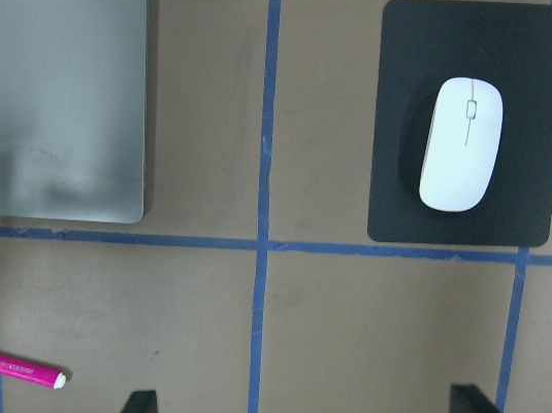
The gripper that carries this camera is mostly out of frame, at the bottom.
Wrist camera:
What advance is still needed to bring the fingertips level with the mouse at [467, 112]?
Roughly 25.0 cm ahead of the tips.

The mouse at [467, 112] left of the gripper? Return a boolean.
false

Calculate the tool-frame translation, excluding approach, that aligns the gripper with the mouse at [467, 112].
It's 15.4 cm right and 12.4 cm up in the gripper's frame.

